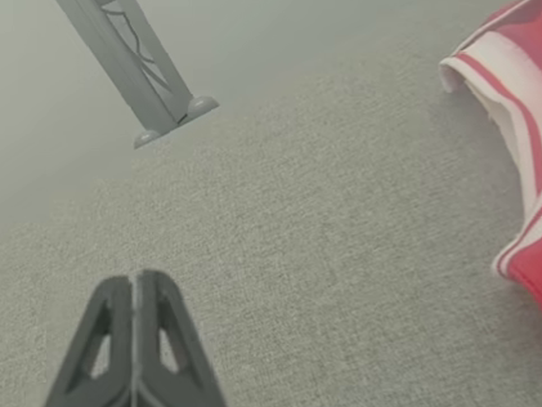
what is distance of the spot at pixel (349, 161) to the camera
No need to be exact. About 0.31 m
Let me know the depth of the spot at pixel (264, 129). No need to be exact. About 0.38 m
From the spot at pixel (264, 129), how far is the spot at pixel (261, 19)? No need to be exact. About 0.39 m
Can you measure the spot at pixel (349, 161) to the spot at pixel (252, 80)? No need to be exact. About 0.47 m
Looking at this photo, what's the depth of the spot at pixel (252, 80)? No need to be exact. About 0.76 m
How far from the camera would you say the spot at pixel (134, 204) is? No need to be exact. About 0.37 m
